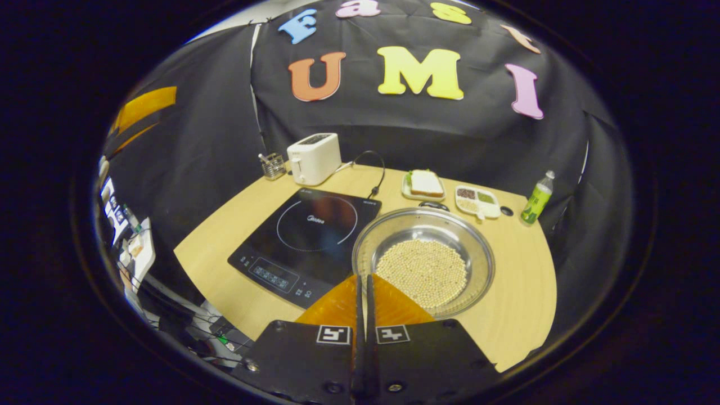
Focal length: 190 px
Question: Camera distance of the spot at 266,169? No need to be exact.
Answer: 64 centimetres

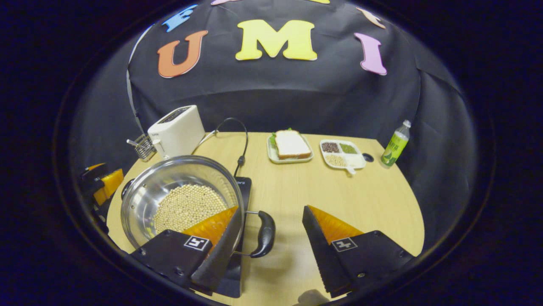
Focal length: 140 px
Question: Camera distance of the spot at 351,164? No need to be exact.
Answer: 40 centimetres

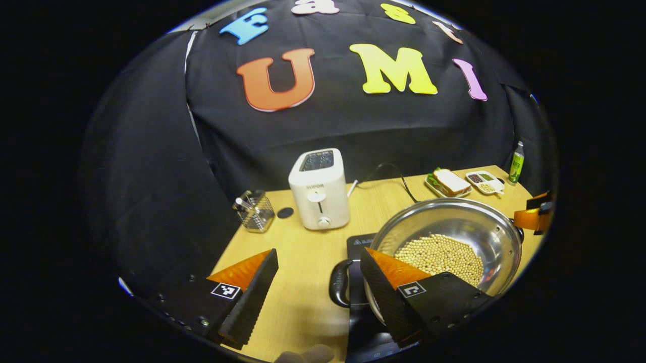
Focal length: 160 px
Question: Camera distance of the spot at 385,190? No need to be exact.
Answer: 49 centimetres

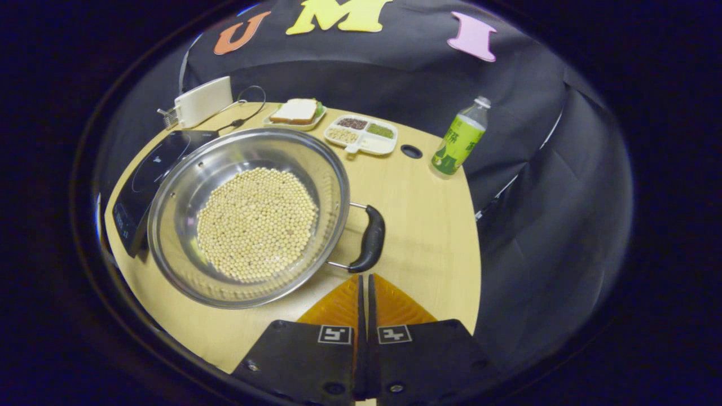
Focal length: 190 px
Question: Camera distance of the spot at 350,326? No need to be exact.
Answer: 7 centimetres

